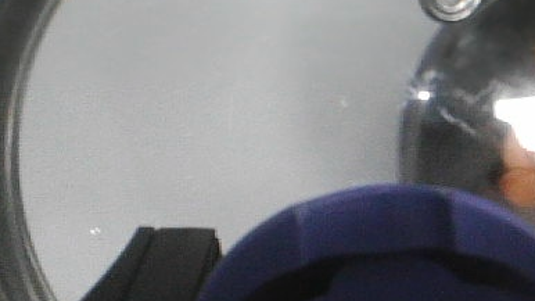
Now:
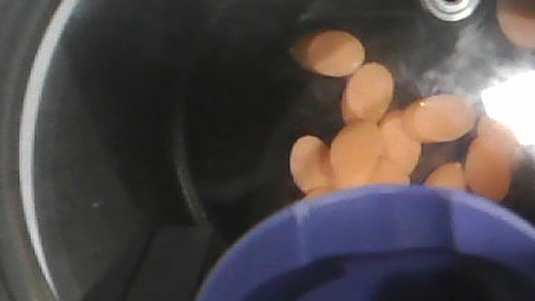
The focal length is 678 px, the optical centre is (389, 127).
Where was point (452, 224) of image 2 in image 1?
moved
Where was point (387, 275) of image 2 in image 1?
moved
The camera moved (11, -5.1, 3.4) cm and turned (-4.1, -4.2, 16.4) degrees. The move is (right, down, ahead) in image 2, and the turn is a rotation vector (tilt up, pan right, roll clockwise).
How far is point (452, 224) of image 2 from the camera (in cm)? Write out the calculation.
Match in image 1: it moved, so can't triangulate
Estimated depth ≈ 9.5 cm
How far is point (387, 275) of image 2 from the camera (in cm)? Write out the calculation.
Match in image 1: it moved, so can't triangulate
Estimated depth ≈ 9.9 cm
